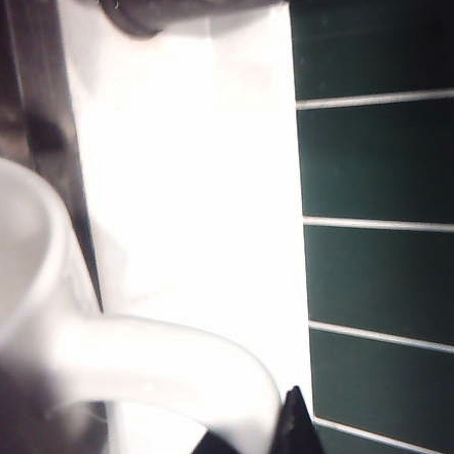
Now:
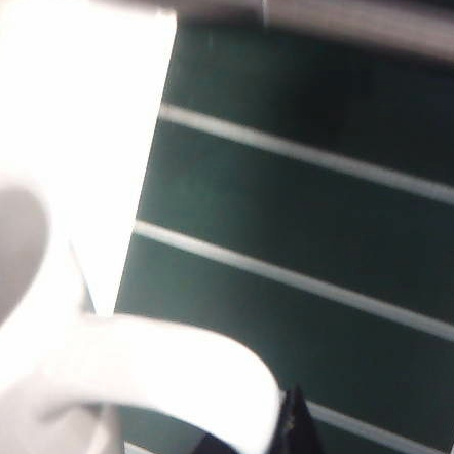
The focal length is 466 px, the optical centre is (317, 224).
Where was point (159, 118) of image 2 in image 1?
[298, 110]
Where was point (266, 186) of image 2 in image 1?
[417, 142]
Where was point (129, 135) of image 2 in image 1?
[276, 136]
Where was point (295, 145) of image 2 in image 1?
[436, 88]
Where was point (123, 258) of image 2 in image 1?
[301, 253]
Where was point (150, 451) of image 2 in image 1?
[375, 433]
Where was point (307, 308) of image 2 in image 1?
out of view
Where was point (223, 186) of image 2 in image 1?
[373, 156]
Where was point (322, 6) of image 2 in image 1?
out of view
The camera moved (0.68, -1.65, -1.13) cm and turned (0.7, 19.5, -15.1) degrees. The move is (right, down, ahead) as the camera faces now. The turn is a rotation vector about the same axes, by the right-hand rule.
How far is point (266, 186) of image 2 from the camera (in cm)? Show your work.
Same point in image 1: (417, 142)
Lens distortion: small
Corrected for the turn = (417, 142) rotated by (-0.7, -19.5, 15.1) degrees = (275, 157)
Disparity in y = 157 - 186 = -29 px
Pixels from centre = 157 - 224 = -67 px
Depth = (focal length * move down - pixels from centre * move ahead) / disparity = (466 * (-1.65) - (-67) * (-1.13)) / (-29) = (-768.9 - 75.71) / (-29) = -844.61 / (-29) = 29.1 cm
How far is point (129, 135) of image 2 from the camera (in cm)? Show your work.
Same point in image 1: (276, 136)
Lens distortion: small
Corrected for the turn = (276, 136) rotated by (-0.7, -19.5, 15.1) degrees = (134, 104)
Disparity in y = 104 - 135 = -31 px
Pixels from centre = 104 - 224 = -120 px
Depth = (focal length * move down - pixels from centre * move ahead) / disparity = (466 * (-1.65) - (-120) * (-1.13)) / (-31) = (-768.9 - 135.6) / (-31) = -904.5 / (-31) = 29.2 cm
